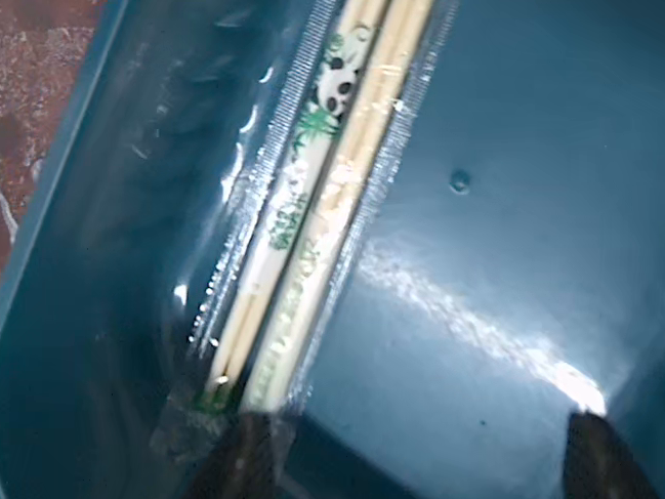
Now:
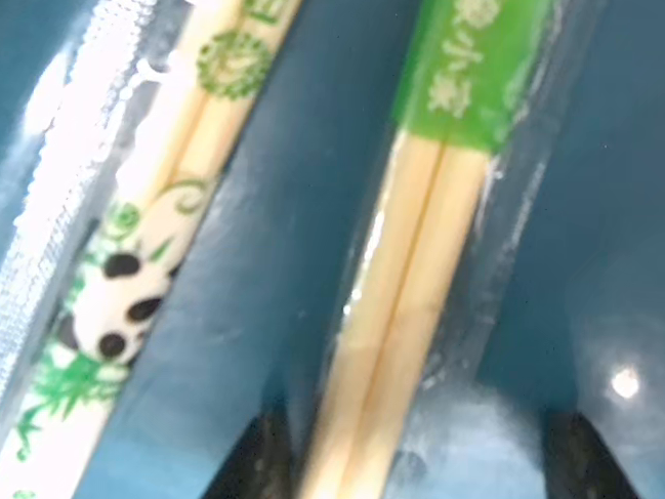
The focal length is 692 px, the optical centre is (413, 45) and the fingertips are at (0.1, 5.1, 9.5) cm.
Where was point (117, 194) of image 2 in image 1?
[335, 30]
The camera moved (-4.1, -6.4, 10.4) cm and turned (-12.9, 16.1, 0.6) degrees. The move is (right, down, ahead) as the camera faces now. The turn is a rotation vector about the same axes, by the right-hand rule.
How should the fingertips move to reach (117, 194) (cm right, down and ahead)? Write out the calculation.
Match in image 1: (335, 30)
Lens distortion: small
Without the rotation = (335, 30) rotated by (12.9, -16.1, -0.6) degrees = (118, -136)
Parallax in y = -136 - 194 = -330 px
Pixels from centre = -136 - 45 = -181 px
Depth = (focal length * move down - pixels from centre * move ahead) / parallax = (692 * (-6.4) - (-181) * 10.4) / (-330) = (-4428.8 - (-1882.4)) / (-330) = -2546.4 / (-330) = 7.7 cm
Right of the camera ≈ -3.3 cm
Down from the camera ≈ 1.5 cm
From the fingertips = (right, down, depth) - fingertips = (-3.3, 1.5, 7.7) - (0.1, 5.1, 9.5) = (-3.4, -3.6, -1.8) cm
Between the fingers? no
